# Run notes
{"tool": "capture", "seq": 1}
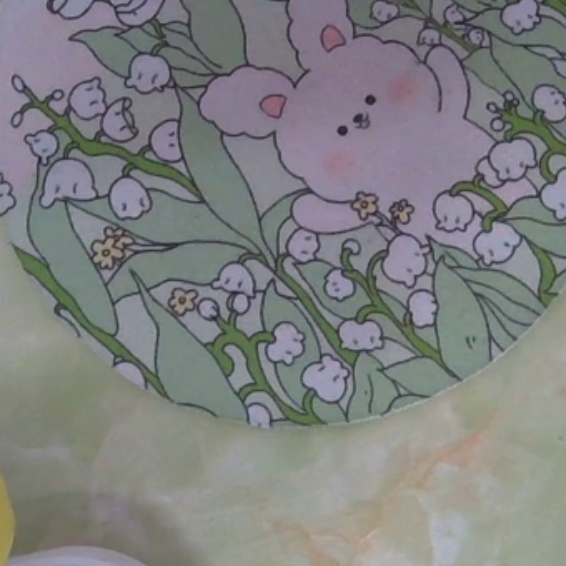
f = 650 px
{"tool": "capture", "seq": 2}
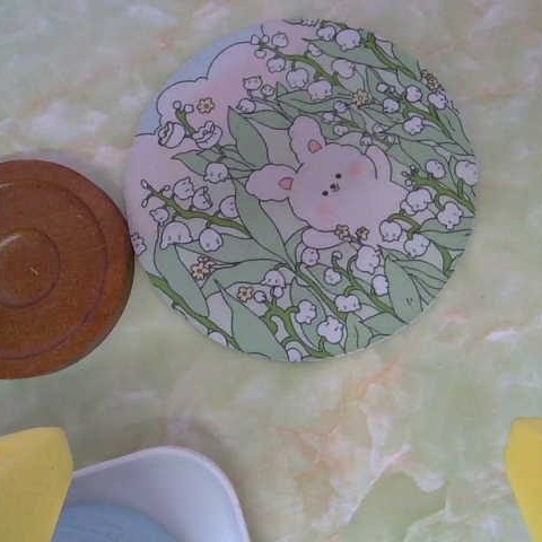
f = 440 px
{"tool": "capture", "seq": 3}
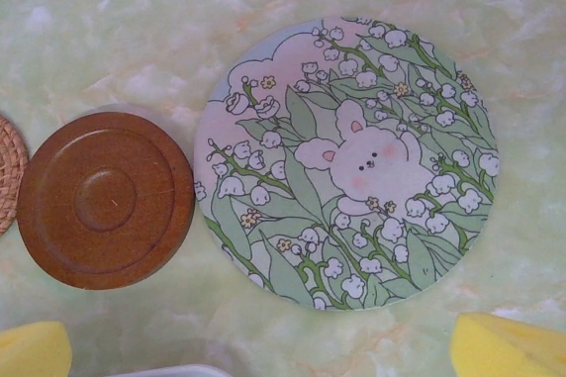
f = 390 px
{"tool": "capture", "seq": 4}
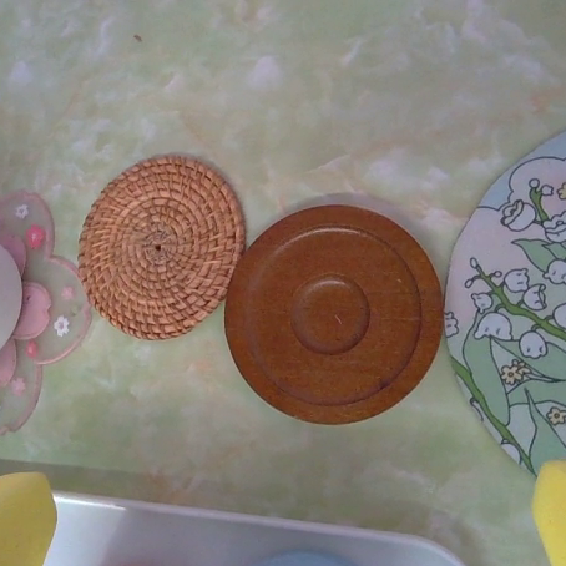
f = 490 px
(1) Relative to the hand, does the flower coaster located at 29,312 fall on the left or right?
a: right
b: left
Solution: b
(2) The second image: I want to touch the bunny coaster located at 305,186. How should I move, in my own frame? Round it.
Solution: 0 inches to the right, then 1 inch up, then 6 inches forward
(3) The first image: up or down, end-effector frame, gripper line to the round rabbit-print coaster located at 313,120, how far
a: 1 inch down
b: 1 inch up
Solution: b
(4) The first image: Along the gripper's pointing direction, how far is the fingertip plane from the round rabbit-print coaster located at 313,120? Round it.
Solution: 4 inches
